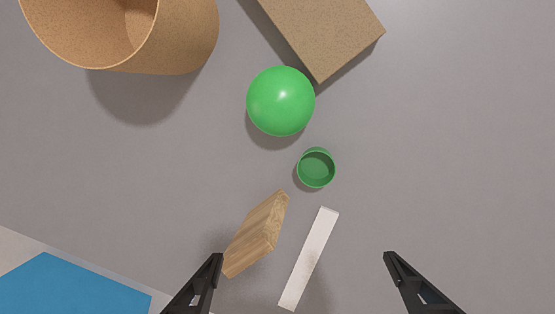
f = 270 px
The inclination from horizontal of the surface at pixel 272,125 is 38 deg.
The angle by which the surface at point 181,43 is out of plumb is 1 deg.
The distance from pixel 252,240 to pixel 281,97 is 11.9 centimeters.
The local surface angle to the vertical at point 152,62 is 0 deg.
